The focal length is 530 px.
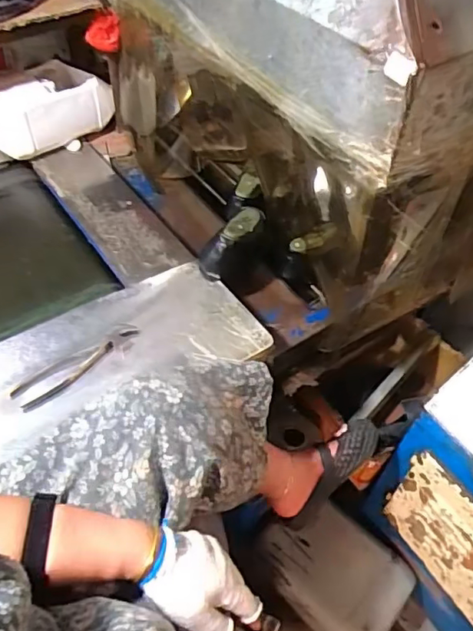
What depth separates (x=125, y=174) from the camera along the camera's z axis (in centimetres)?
120.4

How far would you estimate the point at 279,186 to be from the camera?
3.594 ft

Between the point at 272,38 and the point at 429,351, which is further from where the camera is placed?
the point at 429,351

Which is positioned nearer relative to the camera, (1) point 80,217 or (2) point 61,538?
(2) point 61,538

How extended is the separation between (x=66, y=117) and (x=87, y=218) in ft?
0.874

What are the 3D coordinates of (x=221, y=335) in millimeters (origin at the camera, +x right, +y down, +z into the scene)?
(-23, 31, 833)

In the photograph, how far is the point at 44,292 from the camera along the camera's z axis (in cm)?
90.8

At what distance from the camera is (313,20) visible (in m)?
0.614

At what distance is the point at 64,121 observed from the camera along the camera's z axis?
111.5 cm

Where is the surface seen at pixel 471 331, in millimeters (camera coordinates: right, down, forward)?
(631, 41, 1427)

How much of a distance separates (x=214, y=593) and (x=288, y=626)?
0.891 m

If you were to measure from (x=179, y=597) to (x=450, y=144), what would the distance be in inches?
23.92

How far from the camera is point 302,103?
700 mm

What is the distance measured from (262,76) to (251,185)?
372 mm

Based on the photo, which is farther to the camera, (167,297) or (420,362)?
(420,362)

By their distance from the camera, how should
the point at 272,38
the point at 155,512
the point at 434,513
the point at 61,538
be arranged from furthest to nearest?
the point at 434,513 > the point at 272,38 > the point at 155,512 > the point at 61,538

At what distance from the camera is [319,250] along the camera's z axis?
100.1 cm

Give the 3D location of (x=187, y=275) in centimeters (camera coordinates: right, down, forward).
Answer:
(-8.3, -6.8, 91.1)

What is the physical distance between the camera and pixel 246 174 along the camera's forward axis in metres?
1.112

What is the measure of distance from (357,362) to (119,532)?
3.346 feet

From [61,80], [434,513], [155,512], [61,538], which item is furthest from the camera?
[61,80]

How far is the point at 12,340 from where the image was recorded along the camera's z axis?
80.0 cm

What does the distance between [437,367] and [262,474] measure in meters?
0.684
